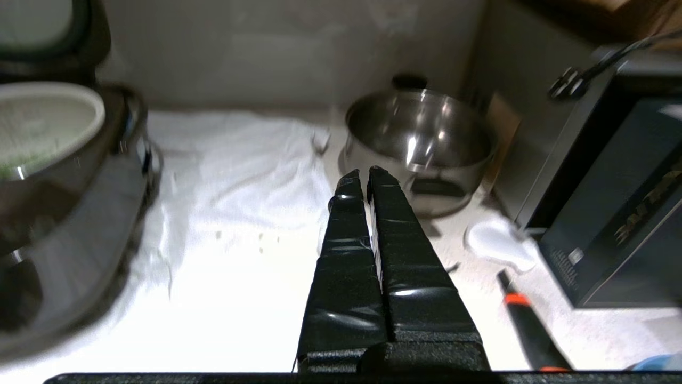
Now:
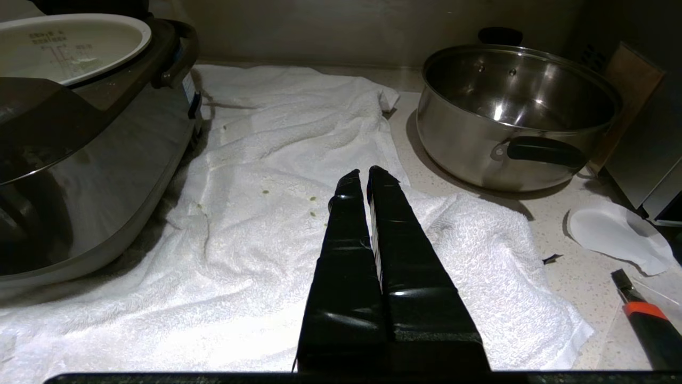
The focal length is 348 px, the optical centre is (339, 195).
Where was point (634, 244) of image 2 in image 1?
[513, 248]
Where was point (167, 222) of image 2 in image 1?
[131, 270]
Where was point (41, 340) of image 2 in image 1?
out of view
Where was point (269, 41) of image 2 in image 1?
[210, 89]
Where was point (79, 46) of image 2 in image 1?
[26, 113]
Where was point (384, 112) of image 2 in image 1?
[318, 151]
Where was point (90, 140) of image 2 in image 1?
[66, 216]
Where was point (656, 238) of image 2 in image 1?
[527, 242]
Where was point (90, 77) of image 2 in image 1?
[56, 157]
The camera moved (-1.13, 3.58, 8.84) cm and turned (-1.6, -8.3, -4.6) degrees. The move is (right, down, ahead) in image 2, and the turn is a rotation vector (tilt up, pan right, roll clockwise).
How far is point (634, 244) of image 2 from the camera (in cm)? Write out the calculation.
Same point in image 1: (513, 248)
Lens distortion: small
Corrected for the turn = (513, 248) rotated by (1.6, 8.3, 4.6) degrees = (575, 259)
Shift in x = 575 - 634 = -59 px
Pixels from centre = 575 - 339 = 236 px
Depth = (focal length · move right - pixels from centre · move ahead) / shift = (348 · (-1.13) - 236 · 8.84) / (-59) = (-393.24 - 2086.24) / (-59) = -2479.48 / (-59) = 42.0 cm
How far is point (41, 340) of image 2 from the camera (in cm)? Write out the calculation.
Same point in image 1: out of view, so can't triangulate
Estimated depth ≈ 31.4 cm
